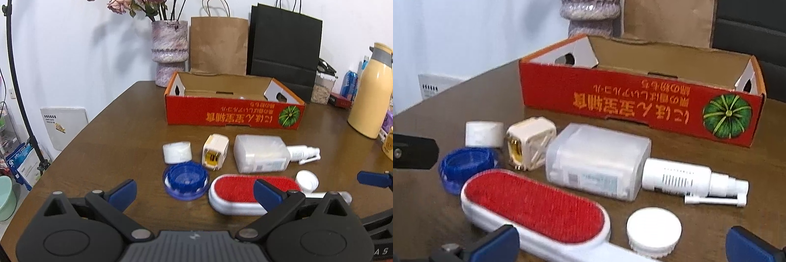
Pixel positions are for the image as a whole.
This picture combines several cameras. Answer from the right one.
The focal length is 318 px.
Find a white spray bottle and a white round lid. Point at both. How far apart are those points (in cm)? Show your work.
White spray bottle: at (687, 179), depth ≈ 27.3 cm
White round lid: at (653, 230), depth ≈ 22.8 cm
Offset across the image ≈ 4.7 cm
Depth offset = 27.3 - 22.8 = 4.5 cm
Total distance = sqrt(offset across the image^2 + depth offset^2) = sqrt(4.7^2 + 4.5^2) = 6.5 cm
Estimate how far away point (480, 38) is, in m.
0.918
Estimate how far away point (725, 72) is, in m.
0.546
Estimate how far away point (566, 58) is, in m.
0.523
